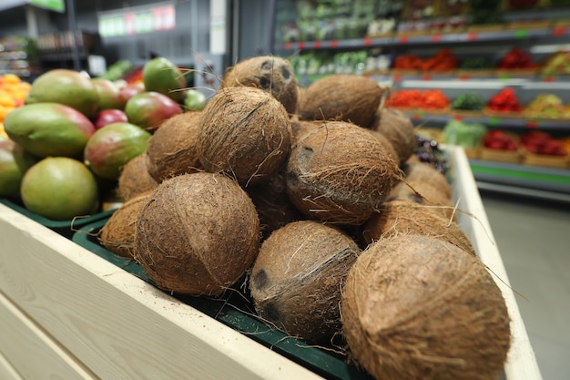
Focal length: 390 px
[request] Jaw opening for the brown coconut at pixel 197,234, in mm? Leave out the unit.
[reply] 103
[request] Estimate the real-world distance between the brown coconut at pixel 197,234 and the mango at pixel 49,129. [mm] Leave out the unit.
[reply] 326
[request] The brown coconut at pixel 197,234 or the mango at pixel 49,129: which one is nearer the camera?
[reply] brown coconut
